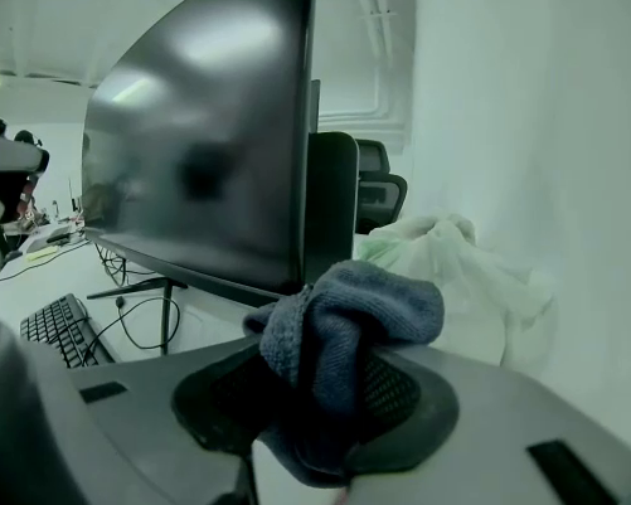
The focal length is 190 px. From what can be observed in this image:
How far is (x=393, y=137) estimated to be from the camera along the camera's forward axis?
253.4 cm

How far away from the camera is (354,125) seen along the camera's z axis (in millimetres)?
2565

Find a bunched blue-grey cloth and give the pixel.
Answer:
(350, 311)

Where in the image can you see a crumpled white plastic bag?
(459, 268)

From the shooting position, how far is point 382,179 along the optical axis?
839 mm

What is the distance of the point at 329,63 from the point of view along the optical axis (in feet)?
7.24

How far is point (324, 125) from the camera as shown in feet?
8.78

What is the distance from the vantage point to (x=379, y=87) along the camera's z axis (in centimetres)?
196.4

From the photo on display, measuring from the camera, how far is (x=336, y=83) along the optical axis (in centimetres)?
238.4
